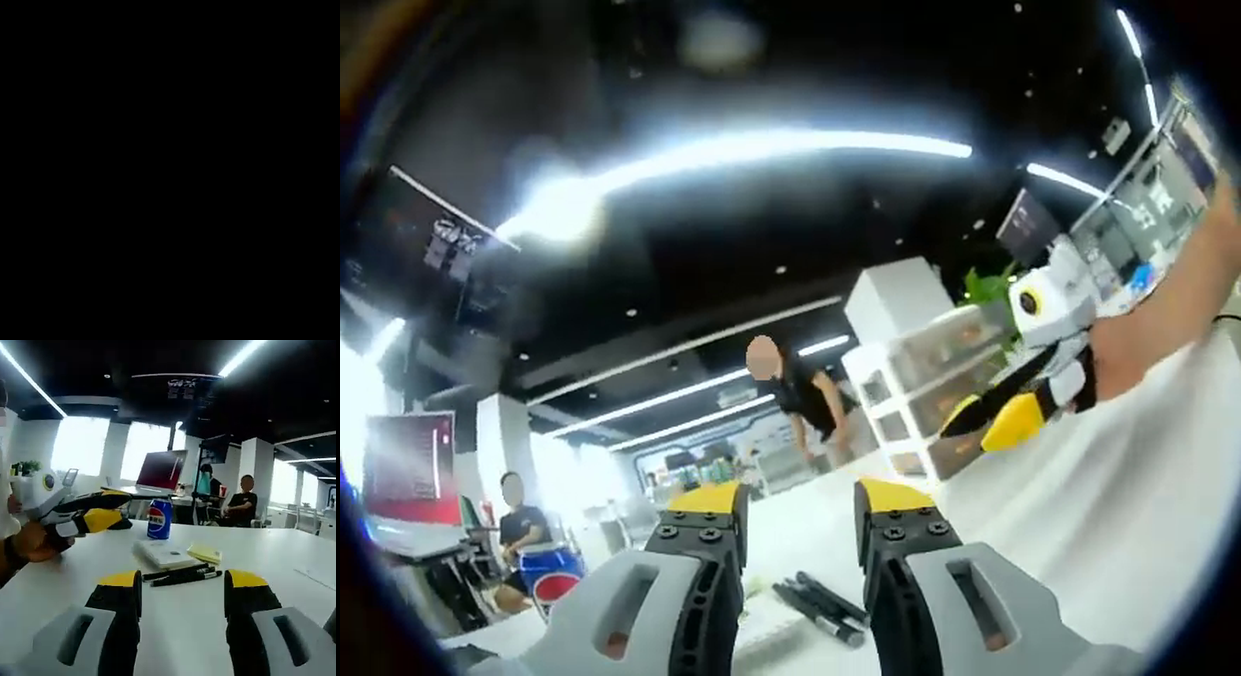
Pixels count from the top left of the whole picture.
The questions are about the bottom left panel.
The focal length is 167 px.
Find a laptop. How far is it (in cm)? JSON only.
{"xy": [160, 471], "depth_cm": 90.7}
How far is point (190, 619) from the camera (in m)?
0.164
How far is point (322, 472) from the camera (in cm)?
447.8
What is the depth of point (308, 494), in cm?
460.3
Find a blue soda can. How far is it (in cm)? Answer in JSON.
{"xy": [160, 520], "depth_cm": 43.9}
